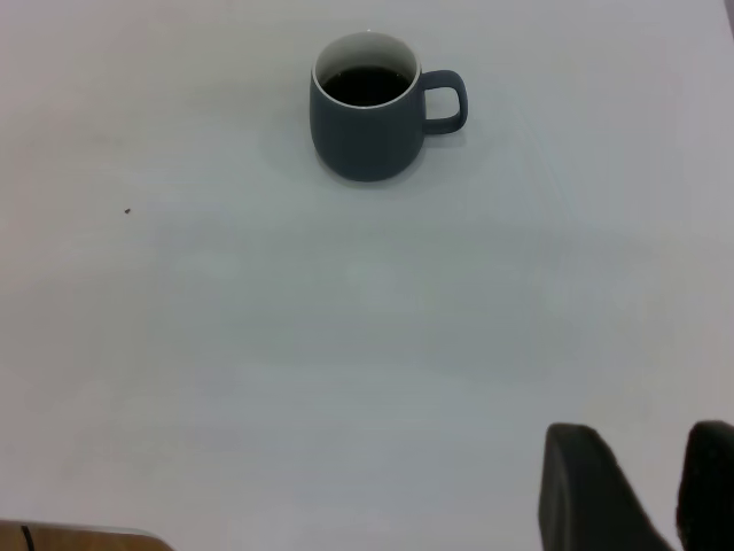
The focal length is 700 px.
Report the depth value at the cup. Measure in cm. Round it. Just the number. (Use 'can't see it' if it's out of view.) 53
